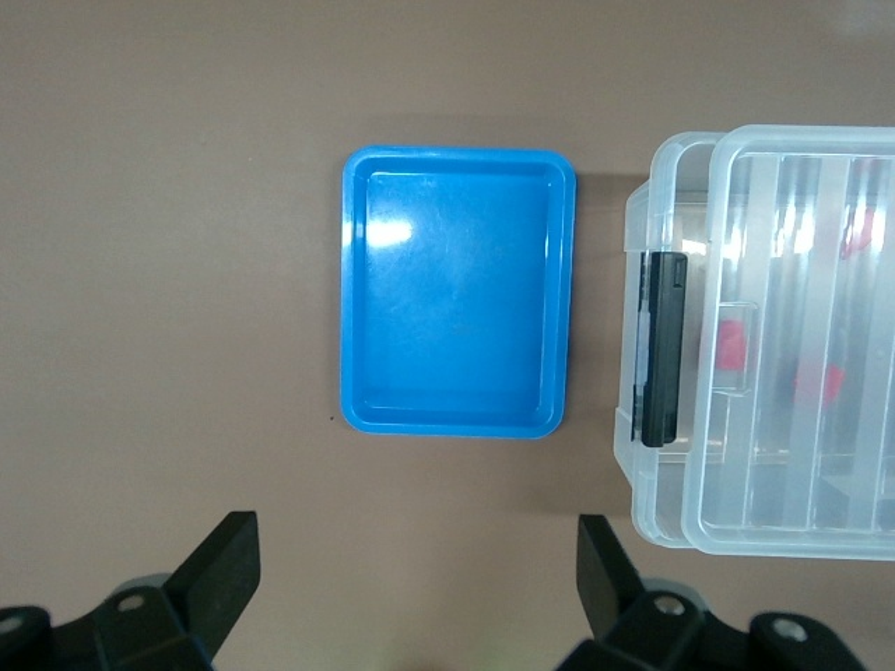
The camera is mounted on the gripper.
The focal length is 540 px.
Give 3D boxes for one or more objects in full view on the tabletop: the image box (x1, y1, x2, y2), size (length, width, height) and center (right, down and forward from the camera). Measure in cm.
blue plastic tray: [341, 147, 576, 438]; [32.8, 25.9, 2.7]; [0.9, -4.7, 64.0] cm

